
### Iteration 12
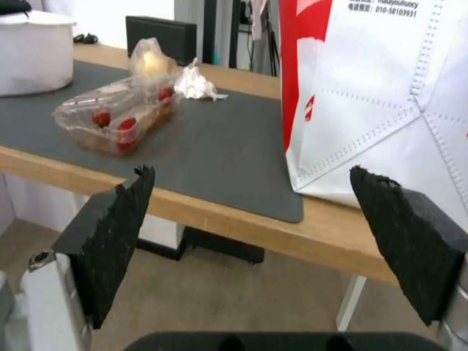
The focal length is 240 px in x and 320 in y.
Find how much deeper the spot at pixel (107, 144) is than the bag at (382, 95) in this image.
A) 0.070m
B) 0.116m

A) 0.070m

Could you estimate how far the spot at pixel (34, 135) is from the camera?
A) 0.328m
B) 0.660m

A) 0.328m


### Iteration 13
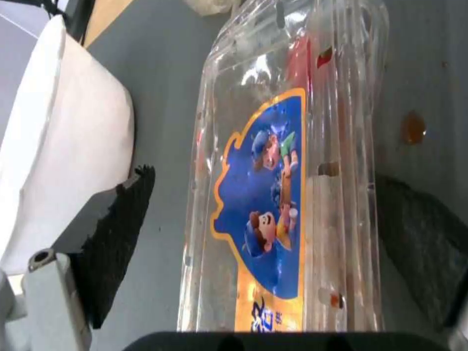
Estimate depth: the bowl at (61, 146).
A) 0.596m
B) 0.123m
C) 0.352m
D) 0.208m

D) 0.208m

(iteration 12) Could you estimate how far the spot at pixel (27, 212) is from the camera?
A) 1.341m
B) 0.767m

A) 1.341m

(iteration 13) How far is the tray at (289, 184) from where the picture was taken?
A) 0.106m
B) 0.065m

A) 0.106m

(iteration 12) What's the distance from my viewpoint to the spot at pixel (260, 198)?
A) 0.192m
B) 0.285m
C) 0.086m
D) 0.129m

B) 0.285m

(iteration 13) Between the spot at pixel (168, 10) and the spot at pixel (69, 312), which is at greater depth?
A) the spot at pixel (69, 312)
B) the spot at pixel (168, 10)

B) the spot at pixel (168, 10)

